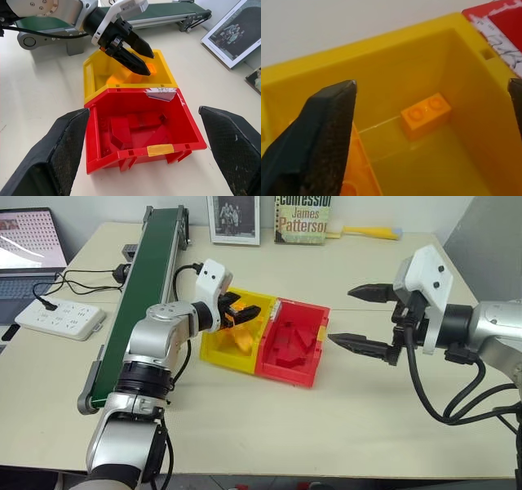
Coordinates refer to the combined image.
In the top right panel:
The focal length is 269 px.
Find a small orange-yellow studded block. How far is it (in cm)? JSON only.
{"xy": [426, 114], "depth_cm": 17.5}
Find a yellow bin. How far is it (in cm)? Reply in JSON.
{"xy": [364, 56], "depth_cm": 13.1}
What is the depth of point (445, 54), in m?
0.16
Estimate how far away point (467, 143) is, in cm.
17.6
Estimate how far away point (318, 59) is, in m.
0.13
